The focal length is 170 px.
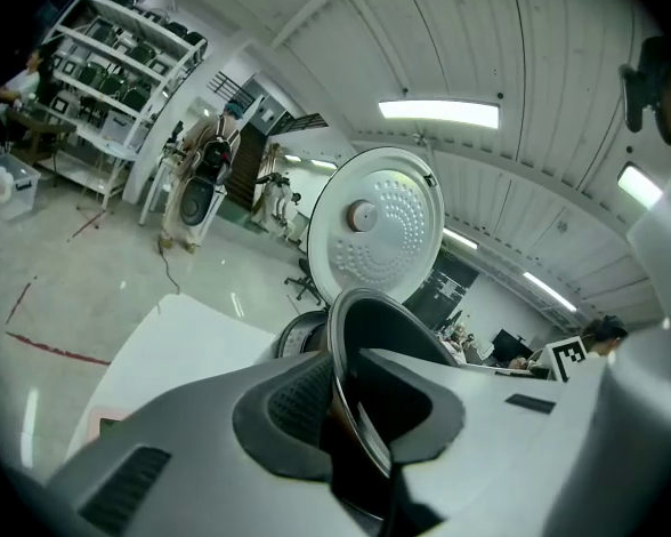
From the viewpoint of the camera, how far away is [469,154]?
4.747 ft

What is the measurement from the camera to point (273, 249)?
10.710ft

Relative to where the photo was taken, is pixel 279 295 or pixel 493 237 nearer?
pixel 279 295

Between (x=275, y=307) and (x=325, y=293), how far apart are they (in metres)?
1.860

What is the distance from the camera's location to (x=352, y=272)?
254 mm

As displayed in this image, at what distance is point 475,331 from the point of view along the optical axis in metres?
3.440

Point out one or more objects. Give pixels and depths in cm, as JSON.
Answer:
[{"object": "lid", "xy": [378, 219], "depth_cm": 23.8}]

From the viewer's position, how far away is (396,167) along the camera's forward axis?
0.210 meters

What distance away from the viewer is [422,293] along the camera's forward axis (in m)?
4.401

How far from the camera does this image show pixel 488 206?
6.713 feet

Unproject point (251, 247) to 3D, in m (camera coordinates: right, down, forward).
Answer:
(-1.519, -0.378, 2.953)

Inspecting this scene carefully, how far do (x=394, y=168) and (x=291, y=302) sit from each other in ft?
7.235

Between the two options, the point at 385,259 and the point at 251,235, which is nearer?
the point at 385,259

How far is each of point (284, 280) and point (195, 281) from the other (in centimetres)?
136.8

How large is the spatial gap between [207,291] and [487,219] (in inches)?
161.49

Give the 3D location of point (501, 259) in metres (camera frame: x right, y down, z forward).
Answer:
(3.725, -0.178, 2.931)

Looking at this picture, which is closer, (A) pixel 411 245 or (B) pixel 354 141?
(A) pixel 411 245

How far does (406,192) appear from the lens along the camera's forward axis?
23.9 cm
